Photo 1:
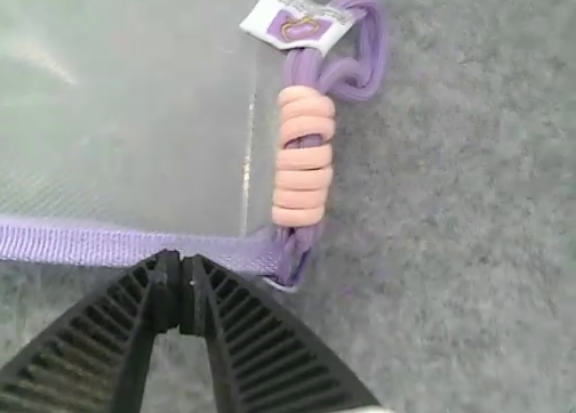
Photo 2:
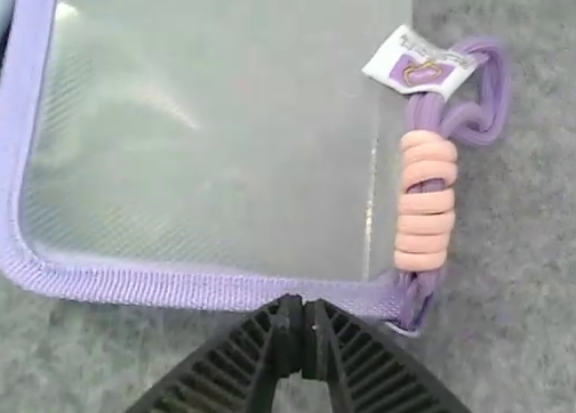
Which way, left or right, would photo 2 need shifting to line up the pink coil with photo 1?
left
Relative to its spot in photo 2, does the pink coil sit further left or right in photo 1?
left
